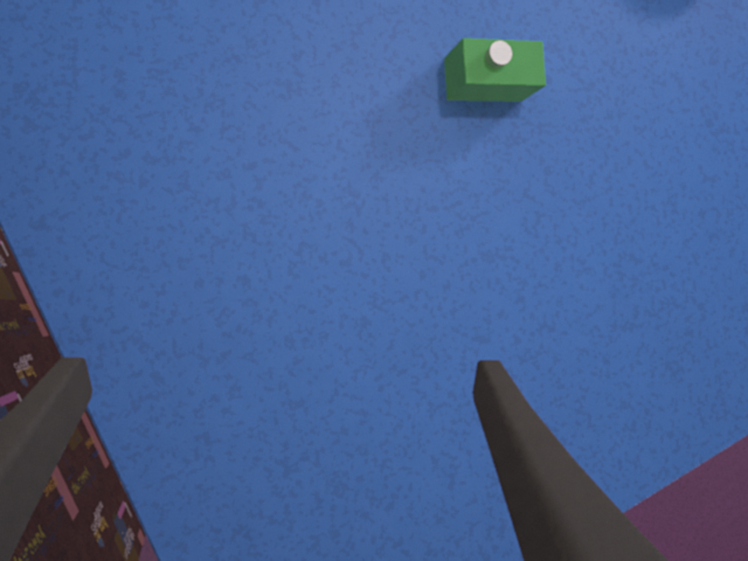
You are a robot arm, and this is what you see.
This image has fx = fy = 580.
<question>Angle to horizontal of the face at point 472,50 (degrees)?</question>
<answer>0</answer>
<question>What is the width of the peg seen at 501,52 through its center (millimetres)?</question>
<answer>17</answer>
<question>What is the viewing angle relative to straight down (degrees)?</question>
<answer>16</answer>
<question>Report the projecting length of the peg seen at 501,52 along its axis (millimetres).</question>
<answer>8</answer>
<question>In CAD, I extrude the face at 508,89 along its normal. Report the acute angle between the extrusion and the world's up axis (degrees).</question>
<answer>88</answer>
